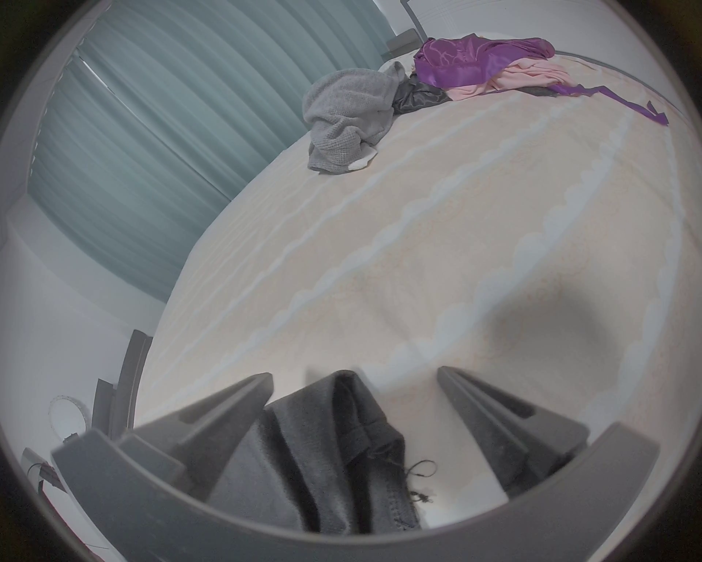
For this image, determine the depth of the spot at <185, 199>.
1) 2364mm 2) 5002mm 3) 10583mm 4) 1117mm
4
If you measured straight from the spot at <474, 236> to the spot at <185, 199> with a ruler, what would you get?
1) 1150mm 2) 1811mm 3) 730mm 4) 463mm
2
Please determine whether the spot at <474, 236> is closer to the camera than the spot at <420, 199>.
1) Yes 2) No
1
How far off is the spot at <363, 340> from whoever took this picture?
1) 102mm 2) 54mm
1
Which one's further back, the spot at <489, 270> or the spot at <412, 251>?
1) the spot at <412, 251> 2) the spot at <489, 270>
1
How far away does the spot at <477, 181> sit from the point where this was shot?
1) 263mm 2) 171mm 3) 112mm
3
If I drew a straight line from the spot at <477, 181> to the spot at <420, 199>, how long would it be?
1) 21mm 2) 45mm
2
